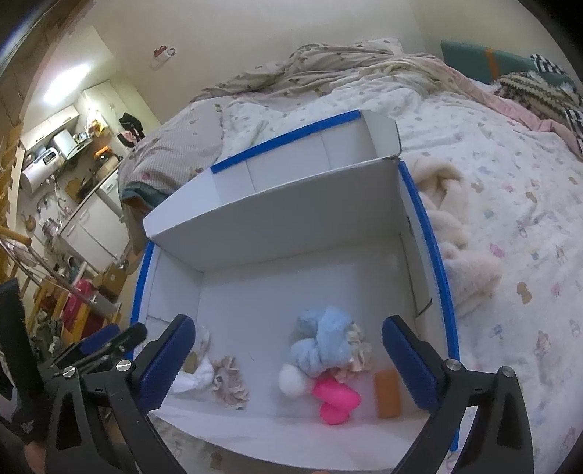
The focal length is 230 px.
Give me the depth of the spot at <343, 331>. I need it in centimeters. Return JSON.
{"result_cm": 17.8}

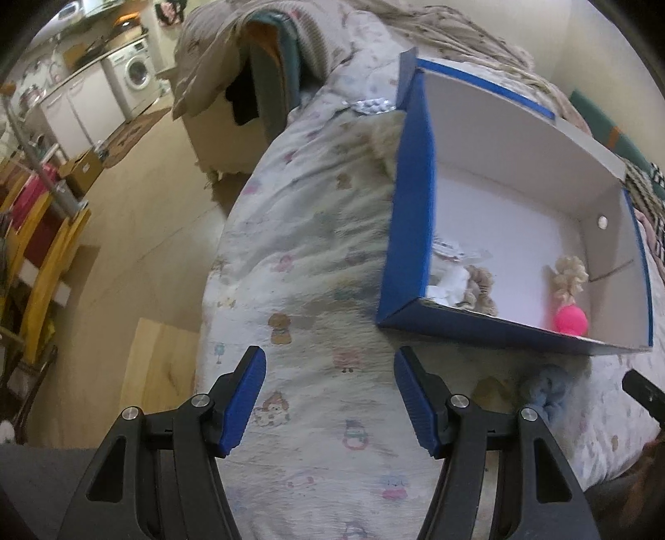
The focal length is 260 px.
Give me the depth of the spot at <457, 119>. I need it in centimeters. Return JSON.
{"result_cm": 20.8}

